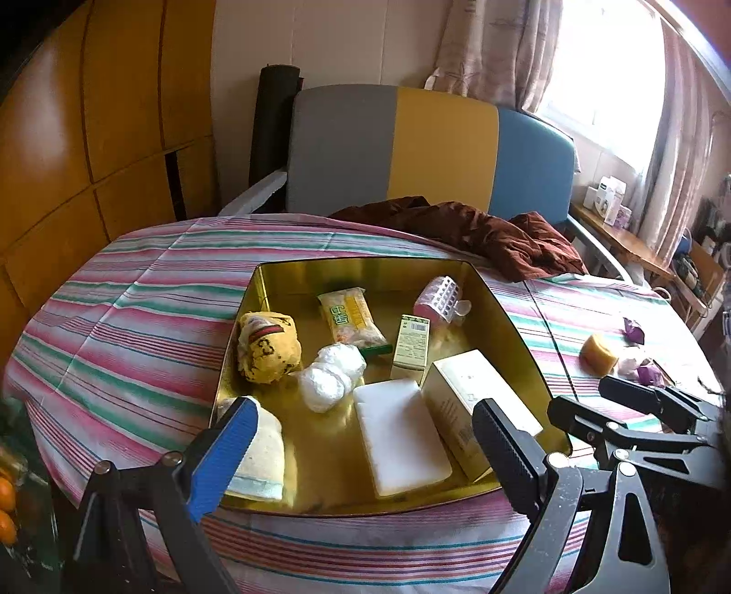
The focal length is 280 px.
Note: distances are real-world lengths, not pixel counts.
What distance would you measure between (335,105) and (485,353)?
0.97 metres

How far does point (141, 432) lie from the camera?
7.80 inches

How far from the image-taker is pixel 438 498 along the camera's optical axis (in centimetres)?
18.6

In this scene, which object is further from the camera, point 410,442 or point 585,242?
point 585,242

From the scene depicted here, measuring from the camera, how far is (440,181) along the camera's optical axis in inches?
34.65

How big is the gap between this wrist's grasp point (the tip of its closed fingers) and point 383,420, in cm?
9.5

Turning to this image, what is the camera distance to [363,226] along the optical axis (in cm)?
51.4

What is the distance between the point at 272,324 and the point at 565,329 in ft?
1.34

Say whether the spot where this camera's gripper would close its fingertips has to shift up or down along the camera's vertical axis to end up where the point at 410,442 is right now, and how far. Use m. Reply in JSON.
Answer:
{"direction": "down", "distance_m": 0.059}

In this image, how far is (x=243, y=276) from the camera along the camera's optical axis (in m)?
0.39

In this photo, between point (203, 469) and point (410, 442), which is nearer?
point (203, 469)

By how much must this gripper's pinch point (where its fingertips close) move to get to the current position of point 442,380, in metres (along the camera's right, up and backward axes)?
(0.062, -0.013, -0.078)

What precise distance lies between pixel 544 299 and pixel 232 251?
547 millimetres

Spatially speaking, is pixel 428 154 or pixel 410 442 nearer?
pixel 410 442

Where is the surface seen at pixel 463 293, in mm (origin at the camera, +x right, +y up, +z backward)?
(134, 35, -360)

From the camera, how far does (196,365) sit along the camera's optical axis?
27.0 centimetres

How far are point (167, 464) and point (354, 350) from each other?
0.20m

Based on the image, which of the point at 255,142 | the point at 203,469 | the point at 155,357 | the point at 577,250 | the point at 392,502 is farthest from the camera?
the point at 577,250

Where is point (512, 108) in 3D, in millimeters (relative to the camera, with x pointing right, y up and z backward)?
(610, 866, -786)

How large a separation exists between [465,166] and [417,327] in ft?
2.75

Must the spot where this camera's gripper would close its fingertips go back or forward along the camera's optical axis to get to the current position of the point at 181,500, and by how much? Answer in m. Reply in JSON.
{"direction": "back", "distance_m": 0.081}

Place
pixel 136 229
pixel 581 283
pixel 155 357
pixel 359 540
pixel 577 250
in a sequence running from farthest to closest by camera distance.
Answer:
pixel 577 250 → pixel 136 229 → pixel 581 283 → pixel 155 357 → pixel 359 540

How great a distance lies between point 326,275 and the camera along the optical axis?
349 millimetres

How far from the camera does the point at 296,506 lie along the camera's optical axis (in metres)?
0.18

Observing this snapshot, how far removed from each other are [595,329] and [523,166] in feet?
2.50

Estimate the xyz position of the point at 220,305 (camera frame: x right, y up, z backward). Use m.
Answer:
(-0.193, 0.018, -0.344)

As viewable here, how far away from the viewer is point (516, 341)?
10.09 inches
